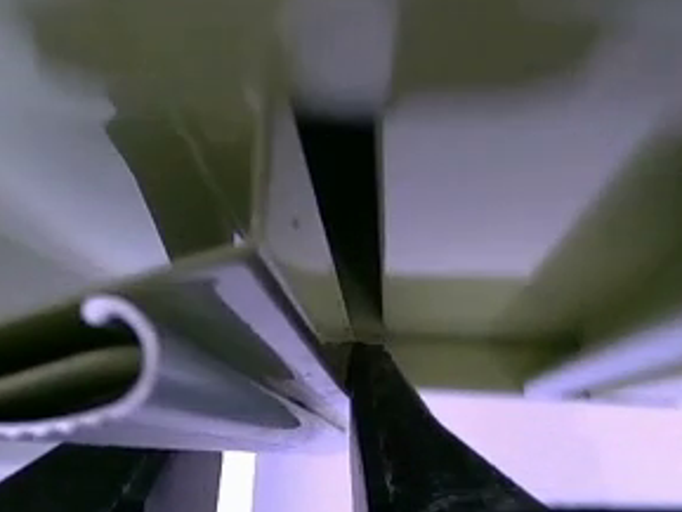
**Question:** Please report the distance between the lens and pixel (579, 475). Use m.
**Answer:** About 0.642m from the camera.

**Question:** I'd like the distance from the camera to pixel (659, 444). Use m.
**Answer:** Roughly 0.643m from the viewpoint.

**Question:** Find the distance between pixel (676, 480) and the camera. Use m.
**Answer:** I'd estimate 0.639m.

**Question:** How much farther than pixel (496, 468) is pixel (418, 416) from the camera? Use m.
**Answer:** Pixel (418, 416) sits 0.022m further back.

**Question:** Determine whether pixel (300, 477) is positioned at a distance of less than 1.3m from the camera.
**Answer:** Yes

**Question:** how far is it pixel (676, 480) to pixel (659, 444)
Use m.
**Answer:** Around 0.026m, point to point.

